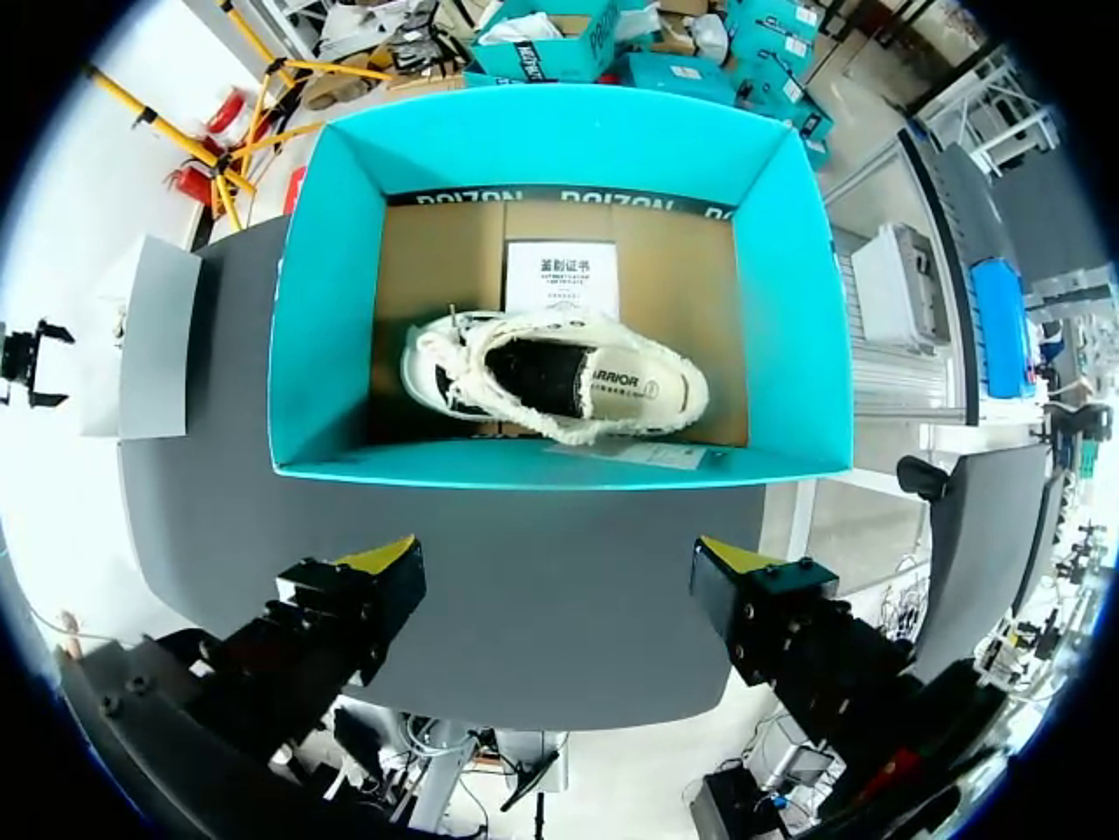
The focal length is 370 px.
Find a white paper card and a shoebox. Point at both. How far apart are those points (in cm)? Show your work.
White paper card: at (546, 272), depth ≈ 34.5 cm
Shoebox: at (406, 223), depth ≈ 33.6 cm
Offset in the image plane ≈ 16.8 cm
Depth offset = 34.5 - 33.6 = 0.9 cm
Total distance = √(offset in the image plane² + depth offset²) = √(16.8² + 0.9²) = 16.8 cm
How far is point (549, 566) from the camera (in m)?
0.35
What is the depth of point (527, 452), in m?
0.27
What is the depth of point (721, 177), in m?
0.28
